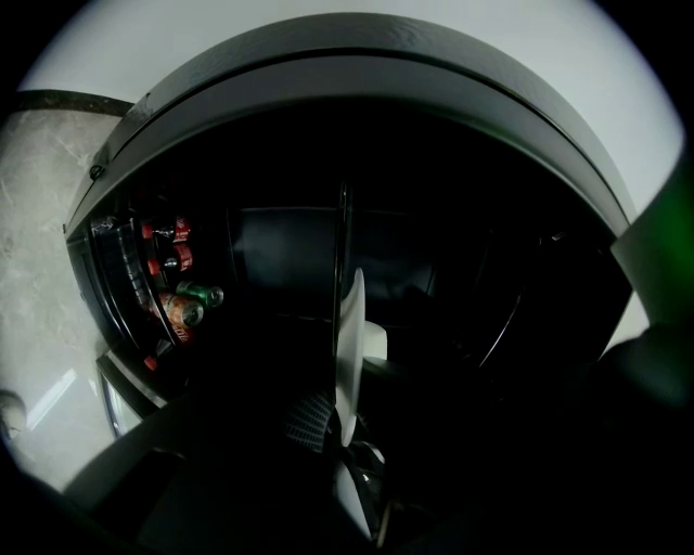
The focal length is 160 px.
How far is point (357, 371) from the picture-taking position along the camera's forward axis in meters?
0.091
